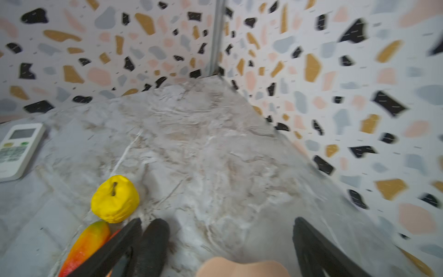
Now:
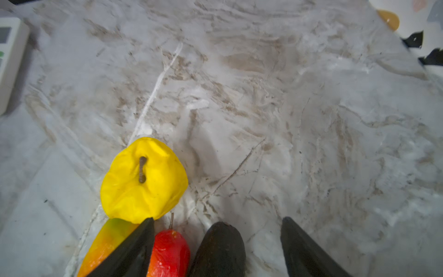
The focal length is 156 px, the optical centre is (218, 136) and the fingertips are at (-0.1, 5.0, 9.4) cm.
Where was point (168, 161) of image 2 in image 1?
[128, 183]
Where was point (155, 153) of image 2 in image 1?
[121, 180]
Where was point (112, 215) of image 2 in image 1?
[96, 211]
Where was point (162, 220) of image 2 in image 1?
[121, 224]
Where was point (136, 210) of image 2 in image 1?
[109, 207]
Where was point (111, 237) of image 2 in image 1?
[93, 229]
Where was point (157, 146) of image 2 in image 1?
[123, 177]
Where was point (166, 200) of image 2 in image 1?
[125, 201]
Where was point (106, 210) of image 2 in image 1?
[93, 209]
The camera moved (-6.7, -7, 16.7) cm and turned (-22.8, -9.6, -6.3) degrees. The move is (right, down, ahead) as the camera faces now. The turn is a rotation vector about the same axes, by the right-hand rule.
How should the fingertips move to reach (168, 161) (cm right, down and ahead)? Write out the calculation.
Match in image 1: (128, 183)
Lens distortion: small, but non-square pixels can throw off triangulation
Estimated depth ~ 12.3 cm
Right of the camera = (x - centre x) * depth / focal length = (168 - 218) * 12.3 / 156 = -3.9 cm
Down from the camera = (y - centre y) * depth / focal length = (161 - 136) * 12.3 / 156 = 2.0 cm
Offset = (right, down, depth) - fingertips = (-3.9, 2.0, 12.3) - (-0.1, 5.0, 9.4) = (-3.8, -3.0, 2.9) cm
Between the fingers? no
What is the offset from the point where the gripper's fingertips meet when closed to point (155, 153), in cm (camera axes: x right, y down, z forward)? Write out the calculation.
Match in image 1: (121, 180)
Lens distortion: small
Without the rotation = (121, 180) rotated by (22.8, 9.6, 6.3) degrees = (155, 107)
Parallax in y = 107 - 153 = -46 px
Pixels from centre = 107 - 136 = -29 px
Depth = (focal length * move down - pixels from centre * move ahead) / parallax = (156 * (-7) - (-29) * 16.7) / (-46) = (-1092 - (-484.3)) / (-46) = -607.7 / (-46) = 13.2 cm
Right of the camera = (x - centre x) * depth / focal length = (155 - 218) * 13.2 / 156 = -5.3 cm
Down from the camera = (y - centre y) * depth / focal length = (153 - 136) * 13.2 / 156 = 1.4 cm
Offset = (right, down, depth) - fingertips = (-5.3, 1.4, 13.2) - (-0.1, 5.0, 9.4) = (-5.2, -3.6, 3.8) cm
Between the fingers? no
